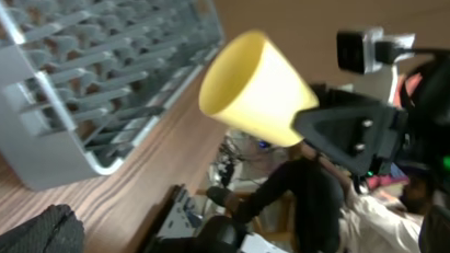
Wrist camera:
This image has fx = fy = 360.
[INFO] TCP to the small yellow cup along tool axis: 15.3cm.
